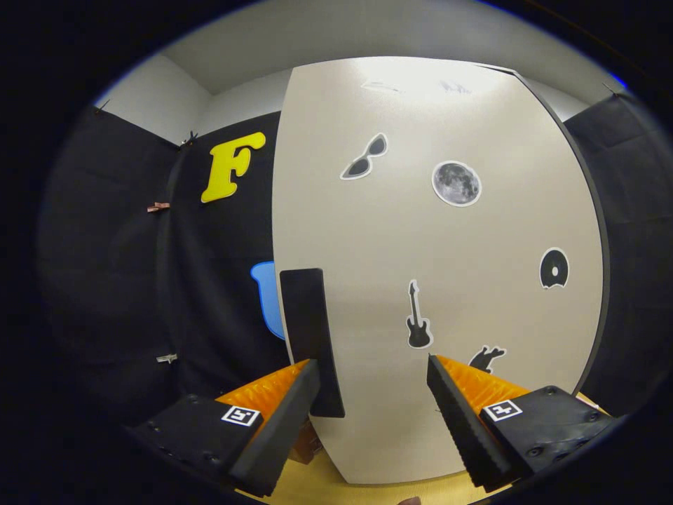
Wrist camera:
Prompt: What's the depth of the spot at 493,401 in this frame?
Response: 0.063 m

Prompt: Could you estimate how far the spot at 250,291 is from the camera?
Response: 0.665 m

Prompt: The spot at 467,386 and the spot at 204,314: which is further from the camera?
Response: the spot at 204,314

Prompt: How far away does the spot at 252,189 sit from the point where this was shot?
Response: 0.681 m

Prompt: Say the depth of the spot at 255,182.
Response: 0.682 m

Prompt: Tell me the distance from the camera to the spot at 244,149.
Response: 0.687 m

